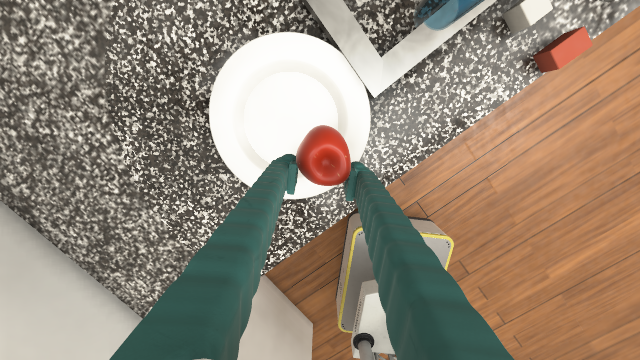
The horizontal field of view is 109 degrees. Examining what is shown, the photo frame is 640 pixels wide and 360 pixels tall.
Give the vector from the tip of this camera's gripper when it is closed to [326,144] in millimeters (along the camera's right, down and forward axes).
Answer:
(5, -33, -60)

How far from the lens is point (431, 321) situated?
0.226 ft

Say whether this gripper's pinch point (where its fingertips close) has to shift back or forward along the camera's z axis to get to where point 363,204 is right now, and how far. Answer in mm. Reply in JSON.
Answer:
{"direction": "back", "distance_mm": 100}

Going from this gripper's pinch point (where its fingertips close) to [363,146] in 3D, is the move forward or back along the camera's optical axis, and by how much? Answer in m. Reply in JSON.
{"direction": "forward", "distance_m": 0.076}

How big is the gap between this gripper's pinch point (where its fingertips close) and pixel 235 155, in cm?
17.0

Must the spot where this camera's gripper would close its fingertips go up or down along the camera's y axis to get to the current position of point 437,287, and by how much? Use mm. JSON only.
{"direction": "down", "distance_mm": 44}

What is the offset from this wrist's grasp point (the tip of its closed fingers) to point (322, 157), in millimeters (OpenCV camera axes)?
(0, -20, -47)

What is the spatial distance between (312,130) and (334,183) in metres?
0.065

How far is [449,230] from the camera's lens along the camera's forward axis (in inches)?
56.74

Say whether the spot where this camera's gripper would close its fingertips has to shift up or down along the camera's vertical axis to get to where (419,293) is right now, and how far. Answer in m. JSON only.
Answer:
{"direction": "down", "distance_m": 0.045}

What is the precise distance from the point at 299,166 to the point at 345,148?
5.6cm

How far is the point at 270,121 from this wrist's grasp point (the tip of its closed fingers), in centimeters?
14.8

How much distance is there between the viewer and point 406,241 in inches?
4.64

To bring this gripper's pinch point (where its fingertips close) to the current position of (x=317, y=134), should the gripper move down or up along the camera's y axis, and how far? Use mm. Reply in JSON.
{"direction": "up", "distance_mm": 45}

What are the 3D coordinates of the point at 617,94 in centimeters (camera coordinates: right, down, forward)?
(160.0, -46.0, 123.3)

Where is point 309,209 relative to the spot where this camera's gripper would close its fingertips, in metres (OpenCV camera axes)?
(-0.022, 0.059, 0.123)

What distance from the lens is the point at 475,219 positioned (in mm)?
1421

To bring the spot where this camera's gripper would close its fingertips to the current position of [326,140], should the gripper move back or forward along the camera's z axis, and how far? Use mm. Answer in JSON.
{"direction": "back", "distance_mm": 59}

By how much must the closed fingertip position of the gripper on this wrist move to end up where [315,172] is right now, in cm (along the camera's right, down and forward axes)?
(-0.7, -0.4, -5.1)

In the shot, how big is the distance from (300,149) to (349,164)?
0.058m
